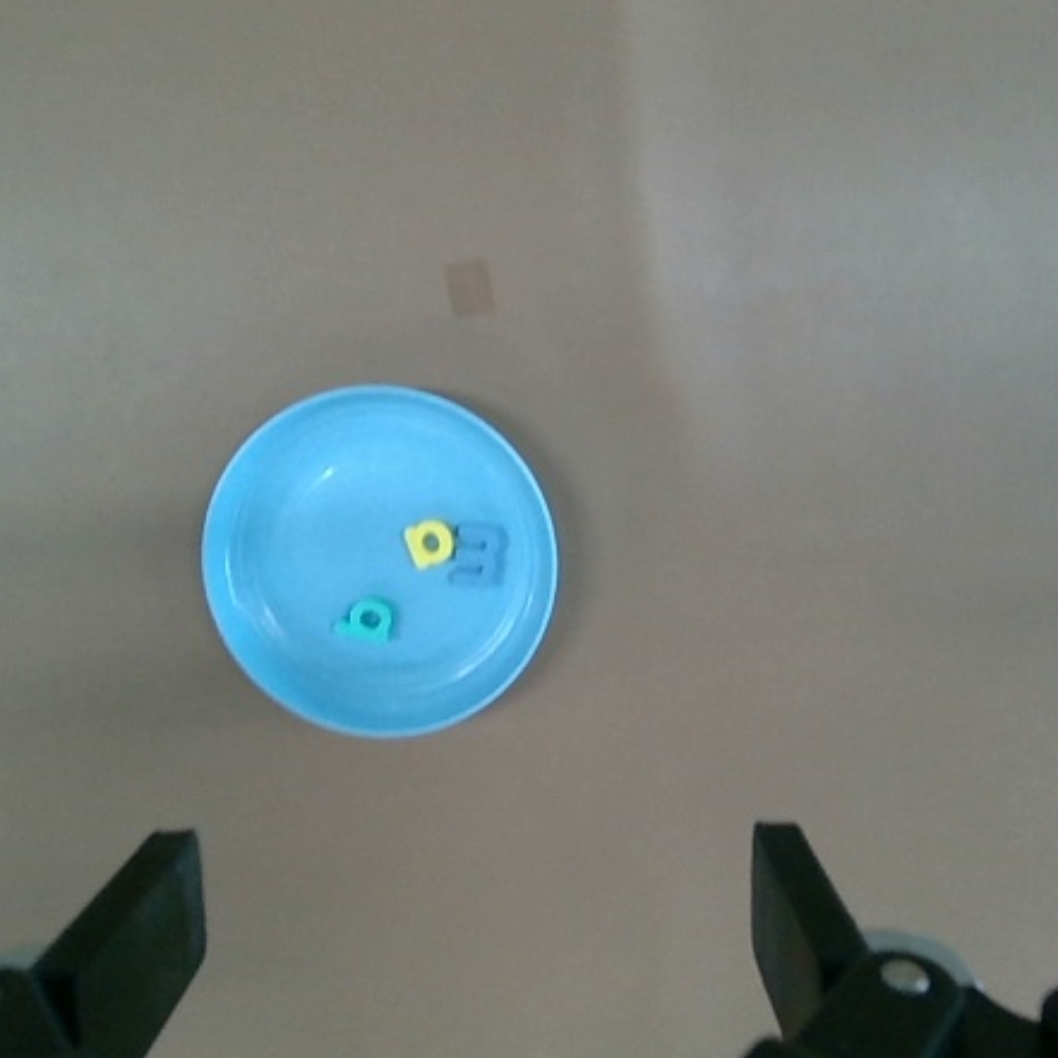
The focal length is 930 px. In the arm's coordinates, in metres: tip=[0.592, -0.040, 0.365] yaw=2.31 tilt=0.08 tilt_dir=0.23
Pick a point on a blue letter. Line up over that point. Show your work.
Blue letter: at (478, 550)
Going straight down, the gripper lands at: (548, 504)
Offset right in the picture ≈ -0.041 m
Offset up in the picture ≈ -0.029 m
Picture right, in the arm's axes = (cos(yaw), sin(yaw)) = (cos(2.31), sin(2.31)) = (-0.674, 0.739)
Picture up, in the arm's axes = (-sin(yaw), cos(yaw)) = (-0.739, -0.674)
Move = offset right × picture right + offset up × picture up = -0.041 × (-0.674, 0.739) + (-0.029) × (-0.739, -0.674) = (0.049, -0.011) m
Goal = tip + move = (0.592, -0.040) + (0.049, -0.011) = (0.641, -0.051) m
Distance to move = √(0.049² + (-0.011)²) = 0.050 m
Lined up before the move (within 0.02 m)? 0.050 ≥ 0.02, so no
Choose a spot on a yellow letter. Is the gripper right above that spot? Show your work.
Yellow letter: at (430, 540)
Going straight down, the gripper lands at: (548, 504)
Offset right in the picture ≈ -0.068 m
Offset up in the picture ≈ -0.023 m
Picture right, in the arm's axes = (cos(yaw), sin(yaw)) = (cos(2.31), sin(2.31)) = (-0.674, 0.739)
Picture up, in the arm's axes = (-sin(yaw), cos(yaw)) = (-0.739, -0.674)
Move = offset right × picture right + offset up × picture up = -0.068 × (-0.674, 0.739) + (-0.023) × (-0.739, -0.674) = (0.063, -0.035) m
Goal = tip + move = (0.592, -0.040) + (0.063, -0.035) = (0.655, -0.075) m
Distance to move = √(0.063² + (-0.035)²) = 0.072 m
Lined up (within 0.02 m)? 0.072 ≥ 0.02, so no
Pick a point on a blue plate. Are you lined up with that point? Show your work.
Blue plate: at (281, 629)
Going straight down, the gripper lands at: (548, 504)
Offset right in the picture ≈ -0.157 m
Offset up in the picture ≈ -0.074 m
Picture right, in the arm's axes = (cos(yaw), sin(yaw)) = (cos(2.31), sin(2.31)) = (-0.674, 0.739)
Picture up, in the arm's axes = (-sin(yaw), cos(yaw)) = (-0.739, -0.674)
Move = offset right × picture right + offset up × picture up = -0.157 × (-0.674, 0.739) + (-0.074) × (-0.739, -0.674) = (0.161, -0.066) m
Goal = tip + move = (0.592, -0.040) + (0.161, -0.066) = (0.753, -0.106) m
Distance to move = √(0.161² + (-0.066)²) = 0.174 m
Lined up (within 0.02 m)? 0.174 ≥ 0.02, so no
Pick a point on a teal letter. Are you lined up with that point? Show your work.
Teal letter: at (368, 617)
Going straight down, the gripper lands at: (548, 504)
Offset right in the picture ≈ -0.107 m
Offset up in the picture ≈ -0.068 m
Picture right, in the arm's axes = (cos(yaw), sin(yaw)) = (cos(2.31), sin(2.31)) = (-0.674, 0.739)
Picture up, in the arm's axes = (-sin(yaw), cos(yaw)) = (-0.739, -0.674)
Move = offset right × picture right + offset up × picture up = -0.107 × (-0.674, 0.739) + (-0.068) × (-0.739, -0.674) = (0.122, -0.033) m
Goal = tip + move = (0.592, -0.040) + (0.122, -0.033) = (0.714, -0.073) m
Distance to move = √(0.122² + (-0.033)²) = 0.126 m
Lined up (within 0.02 m)? 0.126 ≥ 0.02, so no
